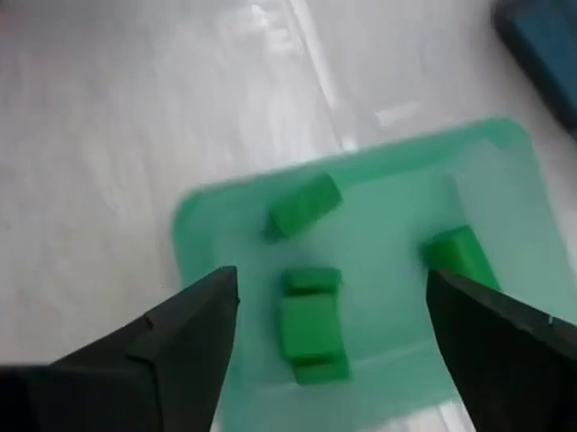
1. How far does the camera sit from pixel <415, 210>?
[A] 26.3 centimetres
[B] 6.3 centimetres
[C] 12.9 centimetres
[A]
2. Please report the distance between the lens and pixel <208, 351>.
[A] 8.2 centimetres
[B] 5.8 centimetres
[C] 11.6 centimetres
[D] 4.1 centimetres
[A]
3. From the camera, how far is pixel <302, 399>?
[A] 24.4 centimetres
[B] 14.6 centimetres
[A]
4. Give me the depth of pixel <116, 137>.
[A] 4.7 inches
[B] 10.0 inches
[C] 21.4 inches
[B]
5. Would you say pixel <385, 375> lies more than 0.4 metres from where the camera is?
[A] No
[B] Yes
[A]
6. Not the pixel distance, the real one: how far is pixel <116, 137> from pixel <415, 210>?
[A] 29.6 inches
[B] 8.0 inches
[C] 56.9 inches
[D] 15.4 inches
[B]
